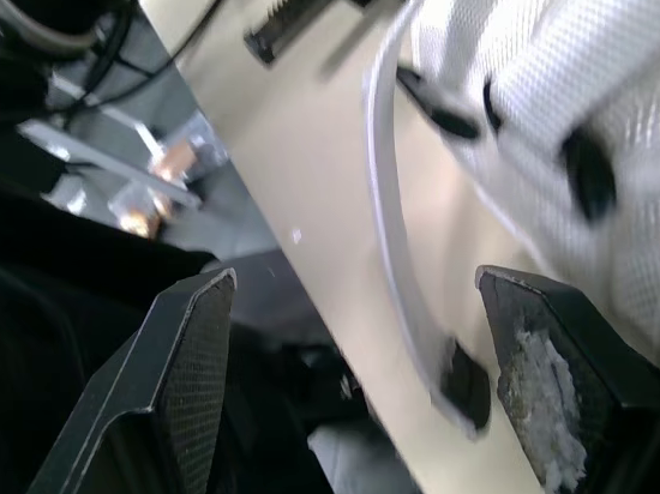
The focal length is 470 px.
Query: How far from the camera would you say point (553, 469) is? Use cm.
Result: The depth is 7.2cm.
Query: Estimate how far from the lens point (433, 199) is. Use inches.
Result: It's 6.1in away.
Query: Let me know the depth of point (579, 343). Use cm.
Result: 6.5cm.
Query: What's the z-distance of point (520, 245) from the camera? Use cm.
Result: Looks like 12.5cm.
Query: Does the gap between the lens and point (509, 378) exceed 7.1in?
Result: no
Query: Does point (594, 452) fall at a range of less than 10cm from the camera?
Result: yes
